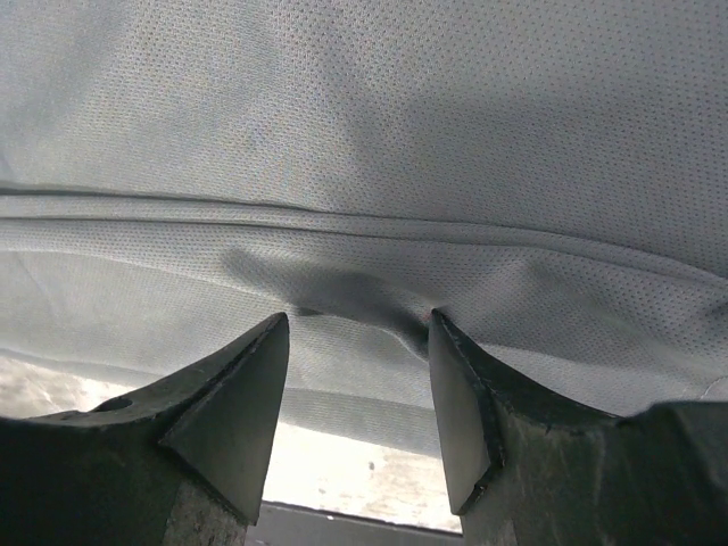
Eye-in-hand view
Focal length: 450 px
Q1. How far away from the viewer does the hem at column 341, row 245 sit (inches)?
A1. 5.1 in

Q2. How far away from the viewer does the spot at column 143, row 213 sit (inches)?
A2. 5.6 in

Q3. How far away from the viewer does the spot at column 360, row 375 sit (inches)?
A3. 6.9 in

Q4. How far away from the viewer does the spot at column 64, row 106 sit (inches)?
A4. 5.0 in

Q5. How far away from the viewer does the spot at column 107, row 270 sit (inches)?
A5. 6.7 in

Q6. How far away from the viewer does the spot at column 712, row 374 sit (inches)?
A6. 5.1 in

